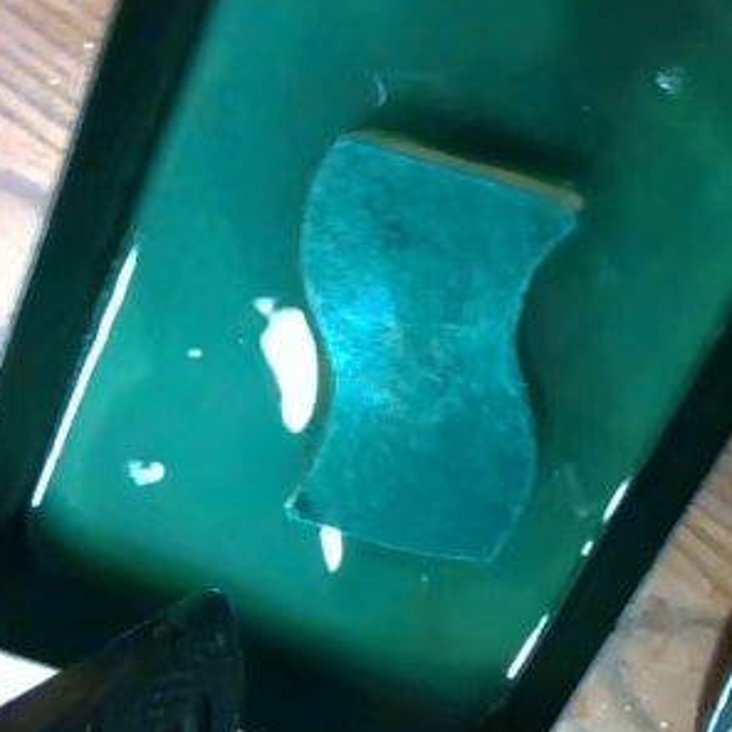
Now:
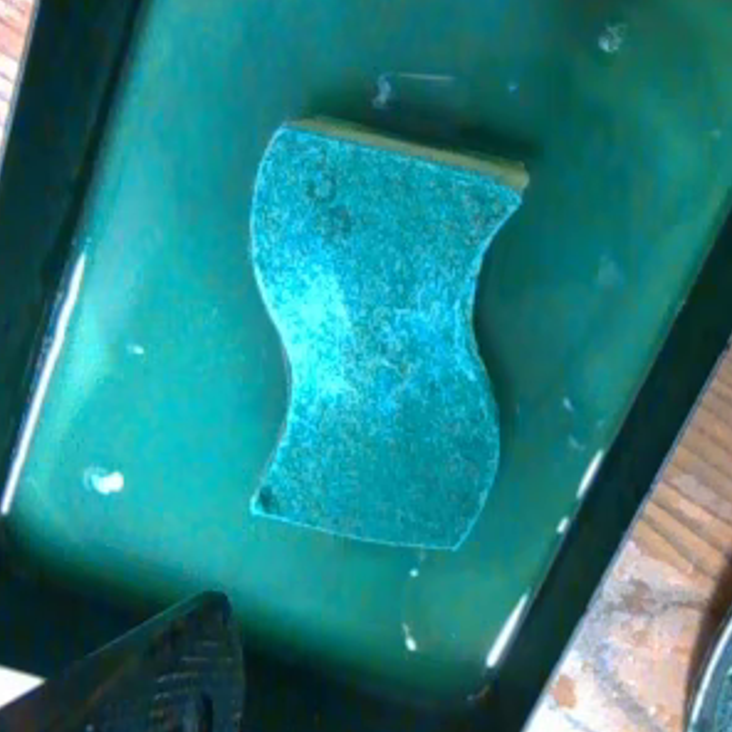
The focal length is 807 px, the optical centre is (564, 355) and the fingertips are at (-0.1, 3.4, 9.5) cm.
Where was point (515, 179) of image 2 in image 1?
[570, 201]
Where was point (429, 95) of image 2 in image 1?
[488, 113]
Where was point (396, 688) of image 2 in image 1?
[415, 695]
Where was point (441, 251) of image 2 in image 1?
[493, 268]
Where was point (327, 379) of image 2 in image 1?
[370, 389]
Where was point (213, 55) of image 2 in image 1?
[275, 61]
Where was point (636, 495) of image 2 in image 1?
[672, 514]
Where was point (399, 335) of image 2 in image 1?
[447, 349]
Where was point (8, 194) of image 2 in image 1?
[72, 190]
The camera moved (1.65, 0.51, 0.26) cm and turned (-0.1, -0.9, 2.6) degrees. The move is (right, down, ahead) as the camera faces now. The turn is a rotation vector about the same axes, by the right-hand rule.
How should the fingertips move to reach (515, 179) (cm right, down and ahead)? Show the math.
Same point in image 1: (570, 201)
Lens distortion: small
With the camera's turn undone = (570, 201) rotated by (0.1, 0.9, -2.6) degrees = (576, 199)
Shift in x = 576 − 515 = 61 px
Pixels from centre = 576 − 564 = 12 px
Depth = (focal length × move right − pixels from centre × move ahead) ÷ shift = (807 × 1.65 − 12 × 0.26) ÷ 61 = (1331.55 − 3.12) ÷ 61 = 1328.43 ÷ 61 = 21.8 cm
Right of the camera = (x − centre x) × depth ÷ focal length = (515 − 564) × 21.8 ÷ 807 = -1.3 cm
Down from the camera = (y − centre y) × depth ÷ focal length = (179 − 355) × 21.8 ÷ 807 = -4.8 cm
Offset = (right, down, depth) − fingertips = (-1.3, -4.8, 21.8) − (-0.1, 3.4, 9.5) = (-1.2, -8.2, 12.3) cm
Is that point where the fingertips would close? no
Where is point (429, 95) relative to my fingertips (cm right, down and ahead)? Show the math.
Same point in image 1: (488, 113)
Lens distortion: small
With the camera's turn undone = (488, 113) rotated by (0.1, 0.9, -2.6) degrees = (490, 115)
Shift in x = 490 − 429 = 61 px
Pixels from centre = 490 − 564 = -74 px
Depth = (focal length × move right − pixels from centre × move ahead) ÷ shift = (807 × 1.65 − (-74) × 0.26) ÷ 61 = (1331.55 − (-19.24)) ÷ 61 = 1350.79 ÷ 61 = 22.1 cm
Right of the camera = (x − centre x) × depth ÷ focal length = (429 − 564) × 22.1 ÷ 807 = -3.7 cm
Down from the camera = (y − centre y) × depth ÷ focal length = (95 − 355) × 22.1 ÷ 807 = -7.1 cm
Offset = (right, down, depth) − fingertips = (-3.7, -7.1, 22.1) − (-0.1, 3.4, 9.5) = (-3.6, -10.5, 12.6) cm
Is that point where the fingertips would close? no
